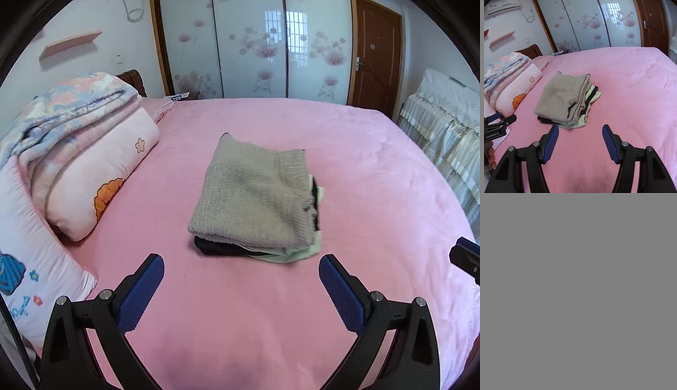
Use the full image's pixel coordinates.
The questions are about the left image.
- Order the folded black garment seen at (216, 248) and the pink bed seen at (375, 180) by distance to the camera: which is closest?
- the folded black garment
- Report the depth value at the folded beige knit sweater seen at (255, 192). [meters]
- 0.389 meters
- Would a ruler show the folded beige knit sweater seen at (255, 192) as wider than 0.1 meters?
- yes
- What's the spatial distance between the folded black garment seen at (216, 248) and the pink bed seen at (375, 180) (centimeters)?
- 56.4 centimeters
